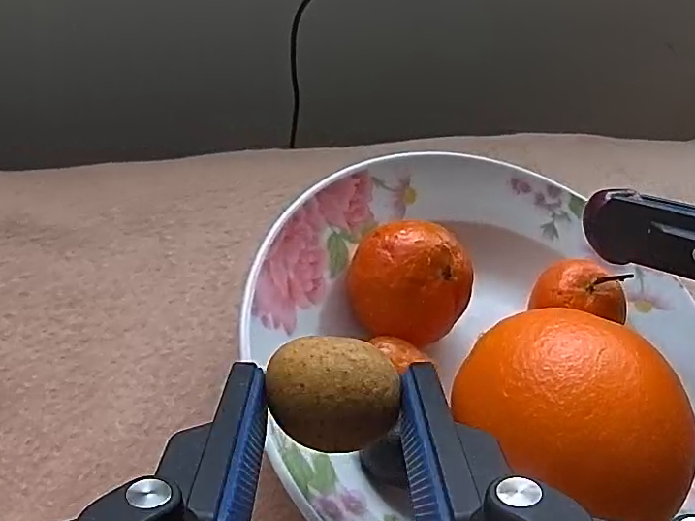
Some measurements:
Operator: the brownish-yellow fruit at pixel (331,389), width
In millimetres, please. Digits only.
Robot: 26
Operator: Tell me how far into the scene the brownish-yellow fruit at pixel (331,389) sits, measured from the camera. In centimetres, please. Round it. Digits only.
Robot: 11
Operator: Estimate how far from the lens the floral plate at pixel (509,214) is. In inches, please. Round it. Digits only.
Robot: 9
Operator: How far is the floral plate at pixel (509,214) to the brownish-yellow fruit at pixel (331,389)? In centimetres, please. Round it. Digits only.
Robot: 15
